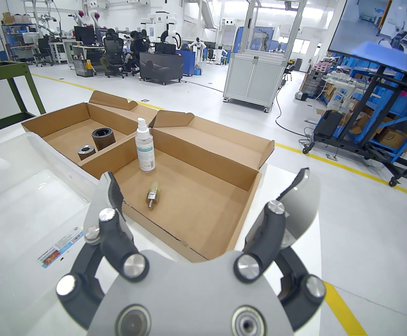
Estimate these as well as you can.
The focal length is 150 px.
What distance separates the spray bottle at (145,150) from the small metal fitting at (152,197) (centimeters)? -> 12 centimeters
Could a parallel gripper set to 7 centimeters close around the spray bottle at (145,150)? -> yes
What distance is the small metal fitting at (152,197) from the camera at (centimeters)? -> About 33 centimeters.
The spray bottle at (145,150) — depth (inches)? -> Somewhere near 15 inches.
